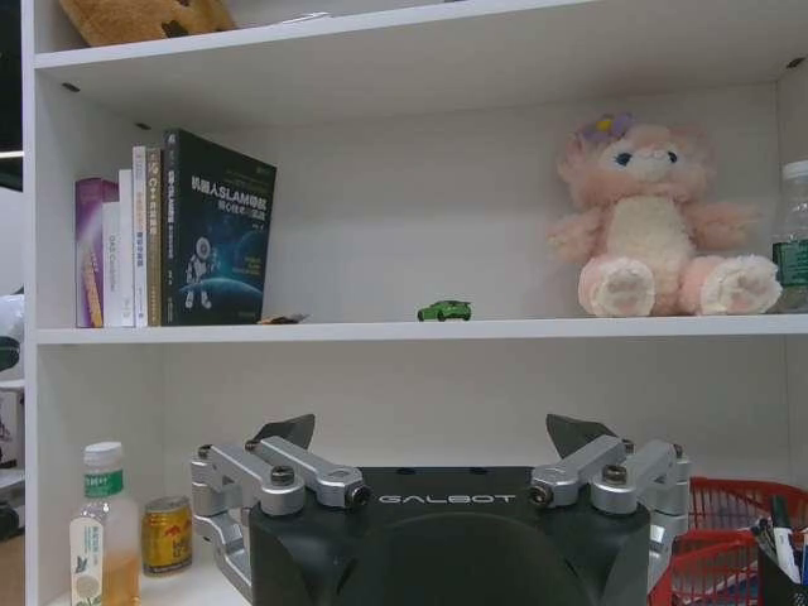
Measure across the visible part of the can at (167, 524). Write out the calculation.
True span ≈ 9.7 cm
Edges: (167, 498), (167, 572)
Span in the image = 572 − 498 = 74 px
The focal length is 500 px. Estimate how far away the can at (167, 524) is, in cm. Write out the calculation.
Depth = focal length × true span / span in the image = 500 × 9.7 / 74 = 65.5 cm
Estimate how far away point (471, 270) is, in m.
0.754
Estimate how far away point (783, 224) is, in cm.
58.7
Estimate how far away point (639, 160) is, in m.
0.598
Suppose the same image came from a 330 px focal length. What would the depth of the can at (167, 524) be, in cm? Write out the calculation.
Depth = focal length × true span / span in the image = 330 × 9.7 / 74 = 43.3 cm
